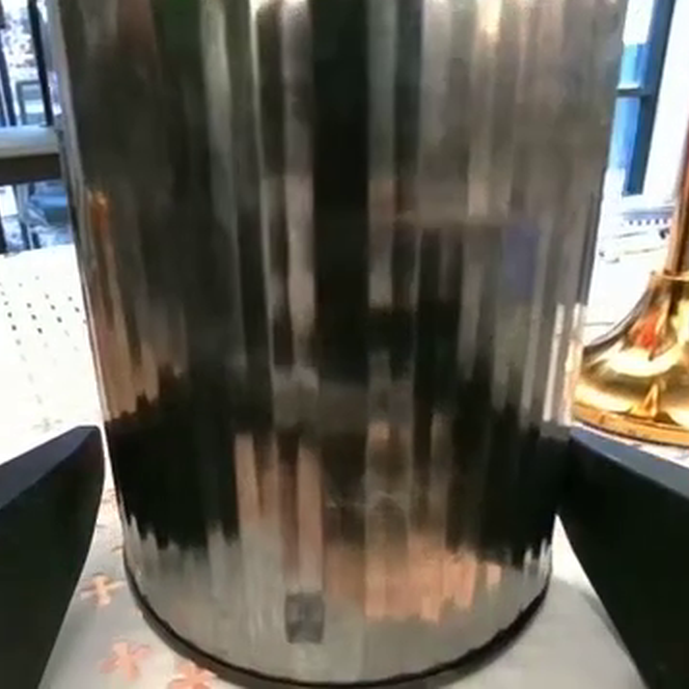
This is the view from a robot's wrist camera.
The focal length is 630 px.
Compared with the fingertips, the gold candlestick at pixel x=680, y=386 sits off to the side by 0.080 m to the right.
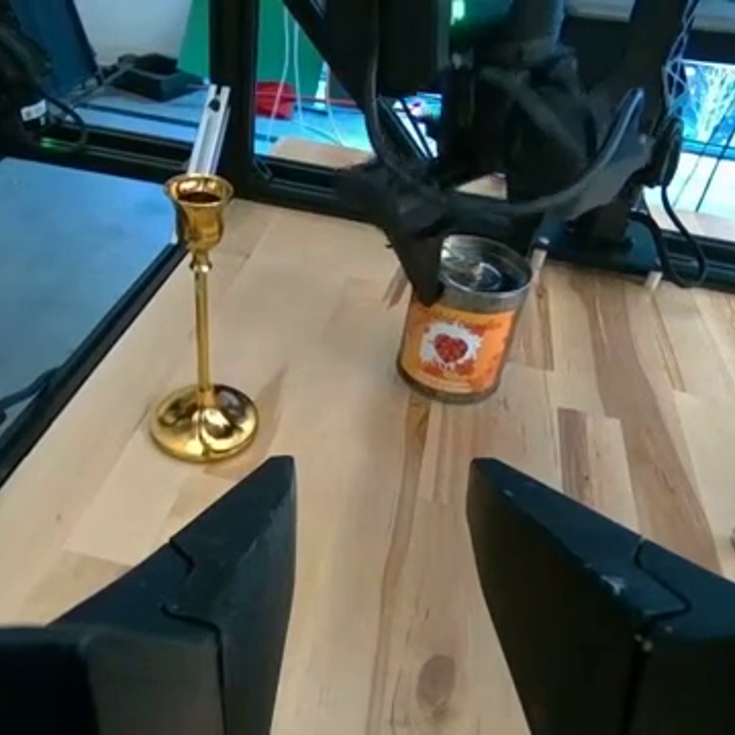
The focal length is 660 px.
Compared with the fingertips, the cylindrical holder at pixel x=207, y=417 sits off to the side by 0.087 m to the left.
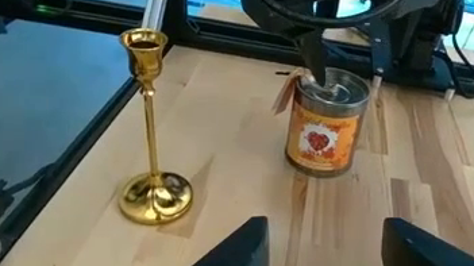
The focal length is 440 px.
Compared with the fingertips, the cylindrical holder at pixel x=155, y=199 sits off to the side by 0.134 m to the left.
